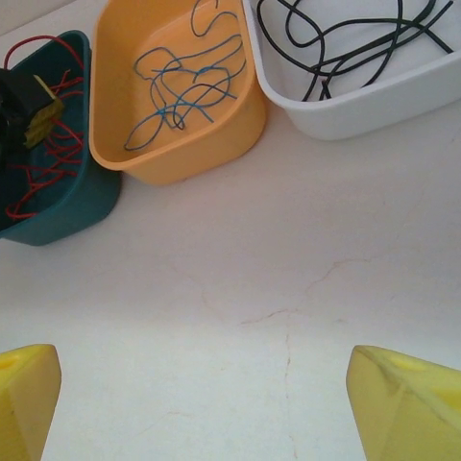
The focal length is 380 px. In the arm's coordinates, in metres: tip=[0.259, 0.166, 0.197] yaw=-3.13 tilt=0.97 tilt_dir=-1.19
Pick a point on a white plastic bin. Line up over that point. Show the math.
White plastic bin: pixel (424, 79)
Where the gripper would land: (334, 383)
Offset right in the picture ≈ 0.084 m
Offset up in the picture ≈ 0.168 m
Picture right, in the arm's axes = (cos(yaw), sin(yaw)) = (cos(-3.13), sin(-3.13)) = (-1.000, -0.012)
Picture up, in the arm's axes = (-sin(yaw), cos(yaw)) = (0.012, -1.000)
Move = offset right × picture right + offset up × picture up = 0.084 × (-1.000, -0.012) + 0.168 × (0.012, -1.000) = (-0.082, -0.169) m
Target = tip + move = (0.259, 0.166) + (-0.082, -0.169) = (0.177, -0.003) m
Length of the move = √((-0.082)² + (-0.169)²) = 0.188 m
Lined up to begin with (within 0.02 m)? 0.188 ≥ 0.02, so no
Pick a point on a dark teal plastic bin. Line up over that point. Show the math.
Dark teal plastic bin: pixel (78, 202)
Where the gripper would land: (334, 383)
Offset right in the picture ≈ -0.199 m
Offset up in the picture ≈ 0.155 m
Picture right, in the arm's axes = (cos(yaw), sin(yaw)) = (cos(-3.13), sin(-3.13)) = (-1.000, -0.012)
Picture up, in the arm's axes = (-sin(yaw), cos(yaw)) = (0.012, -1.000)
Move = offset right × picture right + offset up × picture up = -0.199 × (-1.000, -0.012) + 0.155 × (0.012, -1.000) = (0.201, -0.153) m
Target = tip + move = (0.259, 0.166) + (0.201, -0.153) = (0.460, 0.013) m
Length of the move = √(0.201² + (-0.153)²) = 0.253 m
Lined up to begin with (within 0.02 m)? 0.253 ≥ 0.02, so no
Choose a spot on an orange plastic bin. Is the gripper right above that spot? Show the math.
Orange plastic bin: pixel (133, 28)
Where the gripper would land: (334, 383)
Offset right in the picture ≈ -0.171 m
Offset up in the picture ≈ 0.388 m
Picture right, in the arm's axes = (cos(yaw), sin(yaw)) = (cos(-3.13), sin(-3.13)) = (-1.000, -0.012)
Picture up, in the arm's axes = (-sin(yaw), cos(yaw)) = (0.012, -1.000)
Move = offset right × picture right + offset up × picture up = -0.171 × (-1.000, -0.012) + 0.388 × (0.012, -1.000) = (0.176, -0.386) m
Target = tip + move = (0.259, 0.166) + (0.176, -0.386) = (0.435, -0.220) m
Length of the move = √(0.176² + (-0.386)²) = 0.424 m
Lined up (within 0.02 m)? 0.424 ≥ 0.02, so no
